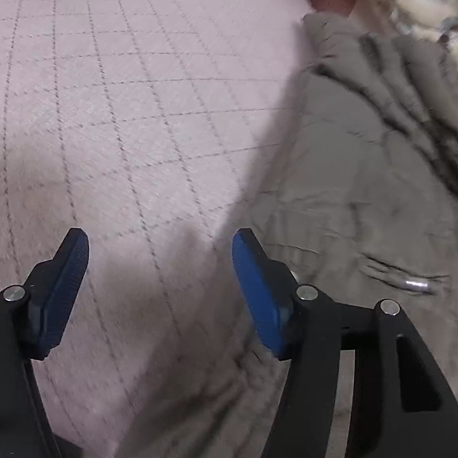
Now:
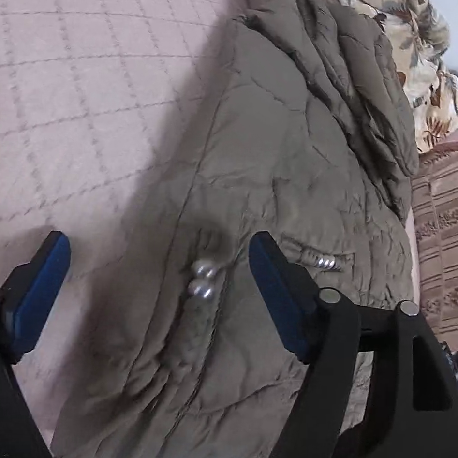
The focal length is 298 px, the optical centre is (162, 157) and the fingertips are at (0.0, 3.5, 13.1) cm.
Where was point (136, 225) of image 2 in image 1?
[226, 247]
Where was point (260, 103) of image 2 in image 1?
[333, 137]
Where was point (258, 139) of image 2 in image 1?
[333, 168]
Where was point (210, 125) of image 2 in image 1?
[286, 158]
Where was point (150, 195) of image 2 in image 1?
[238, 223]
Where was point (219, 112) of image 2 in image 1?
[294, 147]
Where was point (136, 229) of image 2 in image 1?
[226, 250]
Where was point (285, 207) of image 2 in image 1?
[367, 229]
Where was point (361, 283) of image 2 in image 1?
out of view
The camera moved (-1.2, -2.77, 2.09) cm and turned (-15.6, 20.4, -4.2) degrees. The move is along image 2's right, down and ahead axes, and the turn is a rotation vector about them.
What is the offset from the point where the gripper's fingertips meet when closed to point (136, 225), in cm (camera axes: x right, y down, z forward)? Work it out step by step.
In image 1: (226, 247)
Lens distortion: small
Without the rotation = (226, 247) rotated by (15.6, -20.4, 4.2) degrees = (114, 162)
Disparity in y = 162 - 225 = -63 px
Pixels from centre = 162 - 157 = 5 px
Depth = (focal length * move down - pixels from centre * move ahead) / disparity = (298 * (-2.77) - 5 * 2.09) / (-63) = (-825.46 - 10.45) / (-63) = -835.91 / (-63) = 13.3 cm
Right of the camera = (x - centre x) * depth / focal length = (136 - 162) * 13.3 / 298 = -1.2 cm
Down from the camera = (y - centre y) * depth / focal length = (225 - 157) * 13.3 / 298 = 3.0 cm
From the fingertips = (right, down, depth) - fingertips = (-1.2, 3.0, 13.3) - (0.0, 3.5, 13.1) = (-1.2, -0.5, 0.2) cm
Is that point where the fingertips would close? yes
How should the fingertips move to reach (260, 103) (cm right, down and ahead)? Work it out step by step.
In image 1: (333, 137)
Lens distortion: too large to triangulate
Depth ~ 19.4 cm
Right of the camera ~ 6.8 cm
Down from the camera ~ -3.7 cm
From the fingertips = (right, down, depth) - fingertips = (6.8, -3.7, 19.4) - (0.0, 3.5, 13.1) = (6.8, -7.2, 6.3) cm
Is that point where the fingertips would close? no
